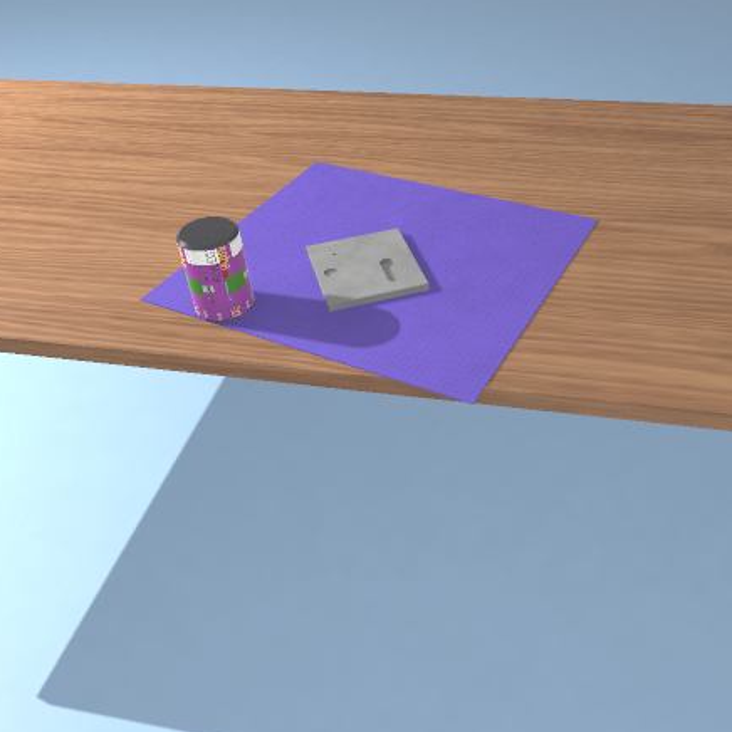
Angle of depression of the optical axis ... 40°
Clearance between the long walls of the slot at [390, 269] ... 0.7 inches
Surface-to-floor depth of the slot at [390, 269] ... 0.3 inches
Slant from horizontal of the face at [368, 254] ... 0°
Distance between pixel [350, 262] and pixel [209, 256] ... 8.0 inches
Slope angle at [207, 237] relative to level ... 2°
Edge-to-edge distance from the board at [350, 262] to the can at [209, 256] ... 3.3 inches
